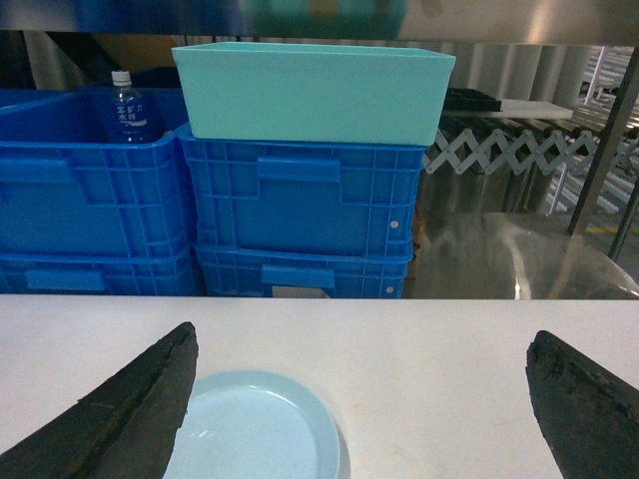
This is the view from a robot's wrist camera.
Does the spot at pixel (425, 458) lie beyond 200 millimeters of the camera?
yes
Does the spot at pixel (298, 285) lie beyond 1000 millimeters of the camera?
no
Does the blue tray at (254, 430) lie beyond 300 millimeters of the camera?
yes
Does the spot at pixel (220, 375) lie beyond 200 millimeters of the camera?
yes
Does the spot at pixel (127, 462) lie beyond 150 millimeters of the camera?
no
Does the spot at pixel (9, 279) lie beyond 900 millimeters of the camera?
no
